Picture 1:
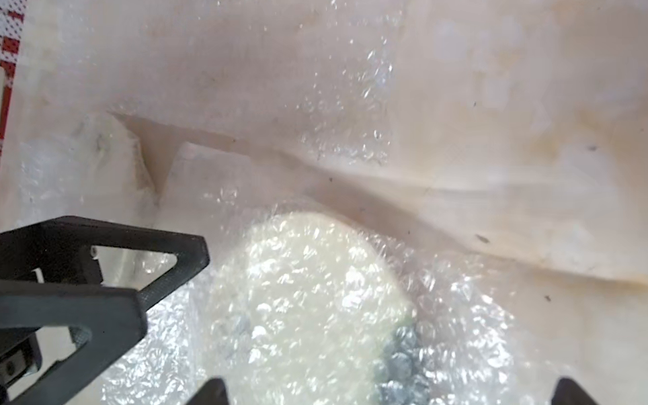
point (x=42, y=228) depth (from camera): 0.250 m
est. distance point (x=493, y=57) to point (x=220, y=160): 0.191 m
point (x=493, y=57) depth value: 0.195 m
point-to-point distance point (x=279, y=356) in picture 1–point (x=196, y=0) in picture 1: 0.253 m
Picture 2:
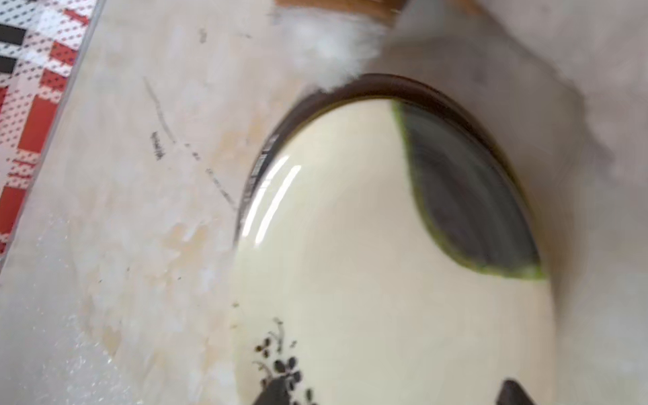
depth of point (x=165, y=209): 0.313 m
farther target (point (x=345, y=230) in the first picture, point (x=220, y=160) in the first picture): Point (x=220, y=160) in the first picture
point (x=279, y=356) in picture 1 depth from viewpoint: 0.261 m
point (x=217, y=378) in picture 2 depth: 0.272 m
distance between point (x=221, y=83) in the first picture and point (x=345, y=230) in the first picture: 0.146 m
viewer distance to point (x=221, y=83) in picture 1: 0.320 m
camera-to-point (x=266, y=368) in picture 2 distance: 0.223 m
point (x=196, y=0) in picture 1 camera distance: 0.351 m
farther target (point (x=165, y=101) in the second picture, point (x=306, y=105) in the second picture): Point (x=165, y=101) in the second picture
